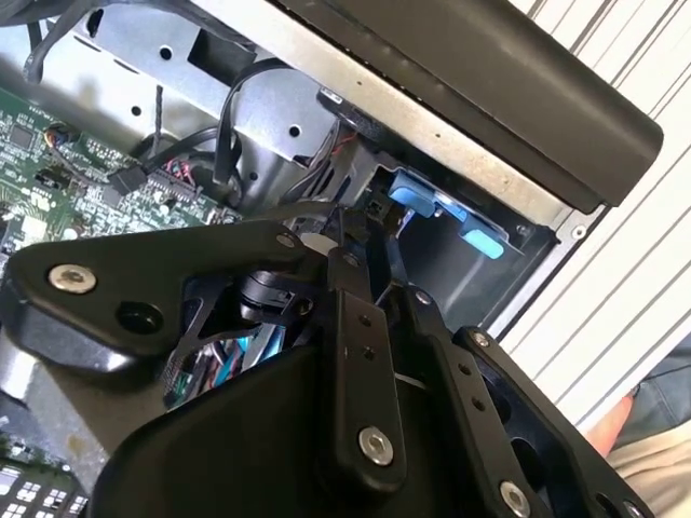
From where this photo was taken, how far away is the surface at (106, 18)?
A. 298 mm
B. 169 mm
B
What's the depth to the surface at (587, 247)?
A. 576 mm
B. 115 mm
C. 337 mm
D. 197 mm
C
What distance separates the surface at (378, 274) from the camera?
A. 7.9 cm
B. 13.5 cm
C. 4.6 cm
B
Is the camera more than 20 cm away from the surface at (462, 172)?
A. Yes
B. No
B
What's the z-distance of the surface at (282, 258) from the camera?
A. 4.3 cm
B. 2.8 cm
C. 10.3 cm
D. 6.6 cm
C
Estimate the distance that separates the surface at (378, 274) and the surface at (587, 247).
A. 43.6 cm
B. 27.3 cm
B
